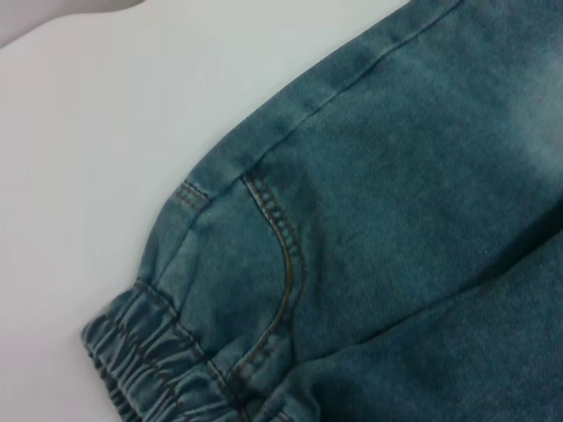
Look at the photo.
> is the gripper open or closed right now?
Can't tell, the gripper's fingers aren't visible in this photo.
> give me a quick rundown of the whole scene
A blue denim garment, apparently jeans with an elastic waist, lies diagonally on a plain white surface. A curved pocket seam with brown stitching shows near the gathered end, and there's a faded patch towards the upper right. The image is a bit soft, with a small grey area in the top left corner.
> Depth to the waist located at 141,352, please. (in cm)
26.6
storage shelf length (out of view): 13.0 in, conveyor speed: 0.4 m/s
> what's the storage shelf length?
The storage shelf is listed as 13.0 in long.
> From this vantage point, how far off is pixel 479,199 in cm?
27.9
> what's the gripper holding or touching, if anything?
nothing visible, no gripper in frame
